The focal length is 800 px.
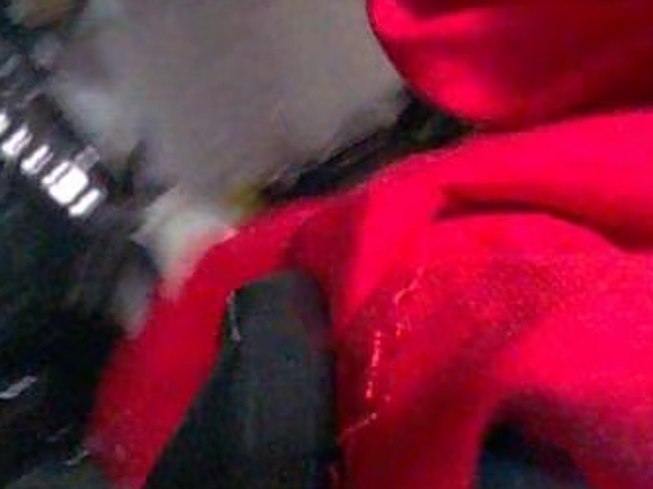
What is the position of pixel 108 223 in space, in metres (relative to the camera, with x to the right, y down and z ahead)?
(-0.119, -0.012, 0.425)

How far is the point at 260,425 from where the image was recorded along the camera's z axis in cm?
6.2

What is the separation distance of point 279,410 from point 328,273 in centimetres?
2.2

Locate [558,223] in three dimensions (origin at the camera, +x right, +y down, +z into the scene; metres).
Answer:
(0.026, -0.002, 0.091)

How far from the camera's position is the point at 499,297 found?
0.224 feet

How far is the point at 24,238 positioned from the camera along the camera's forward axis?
399mm

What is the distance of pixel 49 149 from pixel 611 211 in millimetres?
386

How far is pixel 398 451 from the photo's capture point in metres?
0.06

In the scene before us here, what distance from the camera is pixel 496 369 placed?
60 mm

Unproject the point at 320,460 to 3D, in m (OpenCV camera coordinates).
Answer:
(-0.001, 0.016, 0.061)

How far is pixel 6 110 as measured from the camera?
0.43 m

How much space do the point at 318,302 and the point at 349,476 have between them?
1.9 cm

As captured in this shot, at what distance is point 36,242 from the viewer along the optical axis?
0.40 m

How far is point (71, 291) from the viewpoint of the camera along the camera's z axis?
0.41m

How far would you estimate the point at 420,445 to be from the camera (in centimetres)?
6.0

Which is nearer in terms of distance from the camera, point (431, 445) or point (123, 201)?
point (431, 445)

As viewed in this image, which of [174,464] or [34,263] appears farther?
[34,263]

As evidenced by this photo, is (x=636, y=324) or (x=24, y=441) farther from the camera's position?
(x=24, y=441)

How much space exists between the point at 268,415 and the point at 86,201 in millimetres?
381
